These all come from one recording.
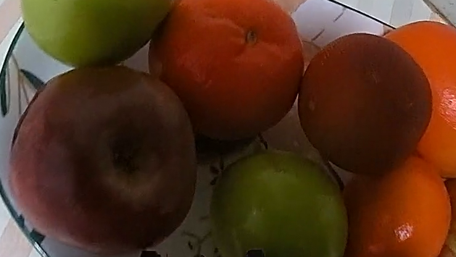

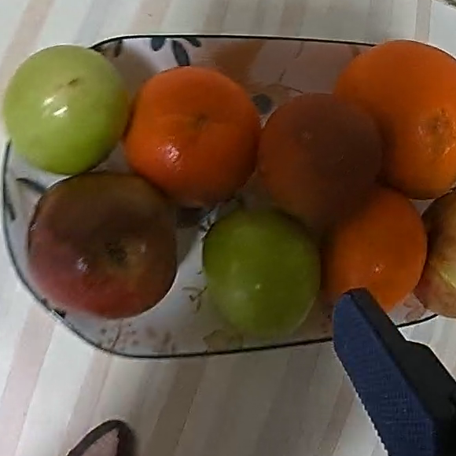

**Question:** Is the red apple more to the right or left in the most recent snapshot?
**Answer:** left

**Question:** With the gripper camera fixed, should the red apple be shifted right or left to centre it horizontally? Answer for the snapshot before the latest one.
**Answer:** right

